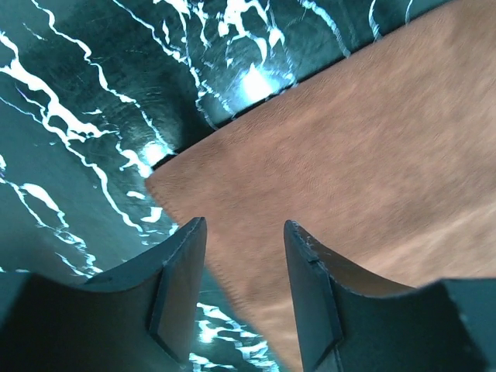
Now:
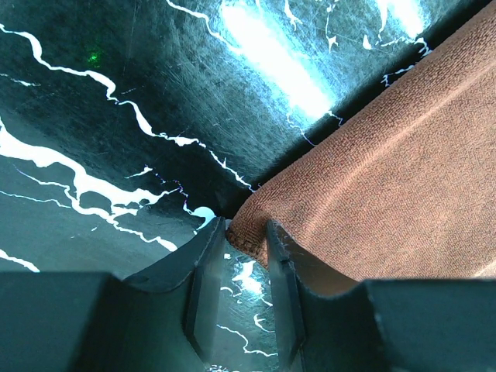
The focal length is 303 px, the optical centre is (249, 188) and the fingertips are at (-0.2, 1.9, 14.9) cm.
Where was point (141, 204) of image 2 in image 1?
[88, 135]
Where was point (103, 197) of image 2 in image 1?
[64, 122]
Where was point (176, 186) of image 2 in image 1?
[114, 129]
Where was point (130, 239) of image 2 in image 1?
[74, 160]
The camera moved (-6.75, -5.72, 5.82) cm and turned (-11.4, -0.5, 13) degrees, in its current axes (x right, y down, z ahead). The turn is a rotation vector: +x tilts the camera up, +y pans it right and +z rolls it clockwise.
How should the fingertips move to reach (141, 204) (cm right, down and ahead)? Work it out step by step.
Match in image 1: (88, 135)
Lens distortion: small
Corrected for the turn = (88, 135) rotated by (11.4, 0.5, -13) degrees = (69, 111)
Shift in y = 111 - 204 = -93 px
Pixels from centre = 111 - 188 = -77 px
Depth = (focal length * move down - pixels from centre * move ahead) / shift = (303 * (-5.72) - (-77) * 5.82) / (-93) = (-1733.16 - (-448.14)) / (-93) = -1285.02 / (-93) = 13.8 cm
Right of the camera = (x - centre x) * depth / focal length = (141 - 249) * 13.8 / 303 = -4.9 cm
Down from the camera = (y - centre y) * depth / focal length = (204 - 188) * 13.8 / 303 = 0.7 cm
Offset = (right, down, depth) - fingertips = (-4.9, 0.7, 13.8) - (-0.2, 1.9, 14.9) = (-4.7, -1.2, -1.1) cm
Is that point where the fingertips would close? maybe
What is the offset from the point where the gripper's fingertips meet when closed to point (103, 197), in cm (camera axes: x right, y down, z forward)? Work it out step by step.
Match in image 1: (64, 122)
Lens distortion: small
Corrected for the turn = (64, 122) rotated by (11.4, 0.5, -13) degrees = (41, 103)
Shift in y = 103 - 197 = -94 px
Pixels from centre = 103 - 188 = -85 px
Depth = (focal length * move down - pixels from centre * move ahead) / shift = (303 * (-5.72) - (-85) * 5.82) / (-94) = (-1733.16 - (-494.7)) / (-94) = -1238.46 / (-94) = 13.2 cm
Right of the camera = (x - centre x) * depth / focal length = (103 - 249) * 13.2 / 303 = -6.4 cm
Down from the camera = (y - centre y) * depth / focal length = (197 - 188) * 13.2 / 303 = 0.4 cm
Offset = (right, down, depth) - fingertips = (-6.4, 0.4, 13.2) - (-0.2, 1.9, 14.9) = (-6.2, -1.5, -1.7) cm
Is that point where the fingertips would close? no
